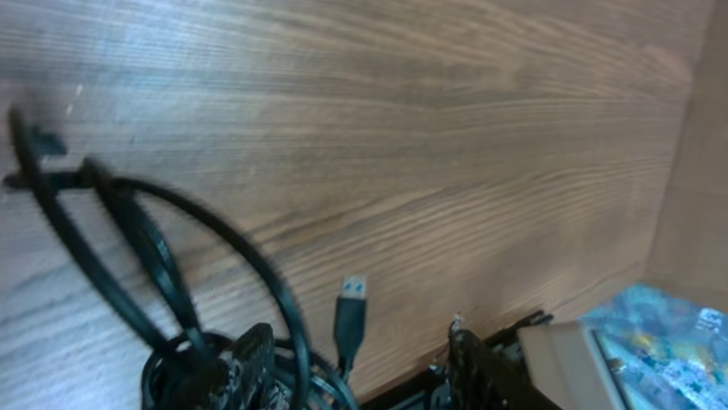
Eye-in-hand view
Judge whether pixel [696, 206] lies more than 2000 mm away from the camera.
nope
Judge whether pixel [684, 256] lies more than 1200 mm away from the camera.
nope
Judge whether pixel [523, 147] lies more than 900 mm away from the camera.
nope
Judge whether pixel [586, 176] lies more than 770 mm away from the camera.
nope
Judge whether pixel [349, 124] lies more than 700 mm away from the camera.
nope
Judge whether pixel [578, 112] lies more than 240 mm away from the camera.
yep
